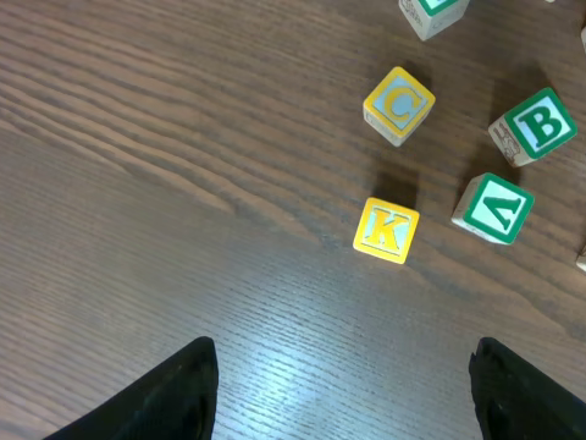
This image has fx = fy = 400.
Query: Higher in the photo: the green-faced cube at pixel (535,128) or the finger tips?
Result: The green-faced cube at pixel (535,128)
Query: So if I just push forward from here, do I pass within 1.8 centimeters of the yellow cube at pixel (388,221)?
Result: Nope
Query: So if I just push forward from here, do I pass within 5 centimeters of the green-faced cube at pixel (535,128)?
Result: Nope
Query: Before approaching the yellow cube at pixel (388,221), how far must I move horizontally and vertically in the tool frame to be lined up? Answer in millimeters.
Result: 27 millimeters right, then 24 millimeters down
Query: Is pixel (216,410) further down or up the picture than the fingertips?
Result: Down
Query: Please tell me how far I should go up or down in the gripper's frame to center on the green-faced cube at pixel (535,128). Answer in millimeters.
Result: 23 millimeters up
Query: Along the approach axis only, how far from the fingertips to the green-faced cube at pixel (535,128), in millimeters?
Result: Around 143 millimeters
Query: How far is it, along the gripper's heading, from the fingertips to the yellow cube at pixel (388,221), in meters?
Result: Around 0.125 meters
